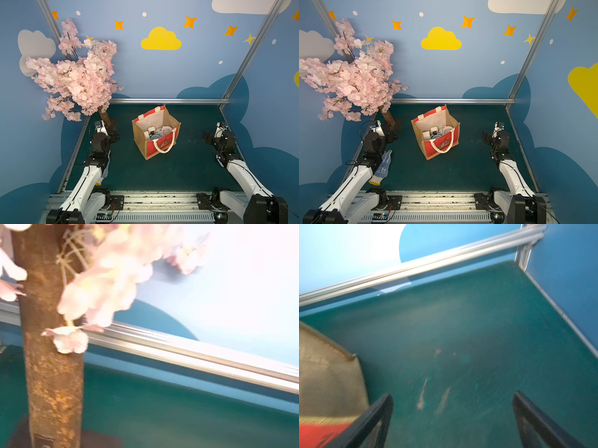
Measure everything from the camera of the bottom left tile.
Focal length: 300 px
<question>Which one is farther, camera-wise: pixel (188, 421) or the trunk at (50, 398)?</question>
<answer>The farther one is pixel (188, 421).</answer>
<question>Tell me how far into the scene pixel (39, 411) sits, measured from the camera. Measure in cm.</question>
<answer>Depth: 25.3 centimetres.</answer>
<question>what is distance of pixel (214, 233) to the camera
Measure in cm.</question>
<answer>44.6 centimetres.</answer>
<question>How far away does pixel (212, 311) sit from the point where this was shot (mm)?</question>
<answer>Roughly 500 millimetres.</answer>
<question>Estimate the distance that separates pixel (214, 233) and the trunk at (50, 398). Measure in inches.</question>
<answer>I'd say 12.3 inches.</answer>
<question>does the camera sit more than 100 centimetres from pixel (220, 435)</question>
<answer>no</answer>
